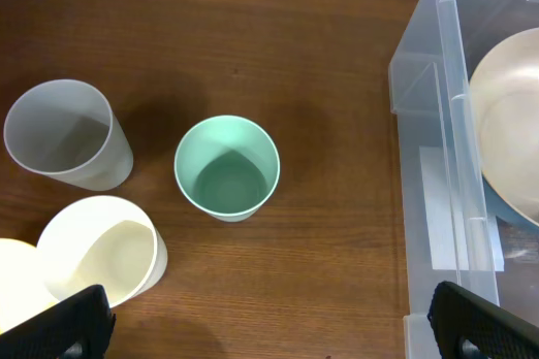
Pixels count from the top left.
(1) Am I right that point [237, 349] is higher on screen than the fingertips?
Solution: no
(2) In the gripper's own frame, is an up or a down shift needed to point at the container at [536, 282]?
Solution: down
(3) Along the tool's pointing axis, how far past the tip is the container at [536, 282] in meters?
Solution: 0.174 m
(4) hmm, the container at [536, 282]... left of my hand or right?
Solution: right
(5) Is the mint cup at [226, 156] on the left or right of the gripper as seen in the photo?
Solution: left
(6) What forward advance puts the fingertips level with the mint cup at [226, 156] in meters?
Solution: 0.223 m
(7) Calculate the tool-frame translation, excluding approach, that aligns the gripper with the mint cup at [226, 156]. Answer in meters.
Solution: left 0.044 m and down 0.043 m
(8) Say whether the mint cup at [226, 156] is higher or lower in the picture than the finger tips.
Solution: higher
